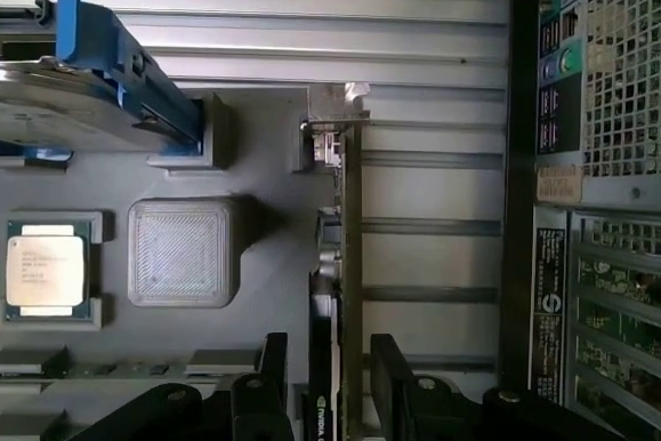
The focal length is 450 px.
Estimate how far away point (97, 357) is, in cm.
25.1
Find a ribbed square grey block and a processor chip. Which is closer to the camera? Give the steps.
Ribbed square grey block: at (183, 253), depth ≈ 11.7 cm
Processor chip: at (48, 270), depth ≈ 23.9 cm
Depths: 11.7 < 23.9
Closer: ribbed square grey block
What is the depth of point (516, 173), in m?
0.247
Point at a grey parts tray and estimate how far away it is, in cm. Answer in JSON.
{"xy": [263, 186], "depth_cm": 26.0}
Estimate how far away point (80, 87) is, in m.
0.123
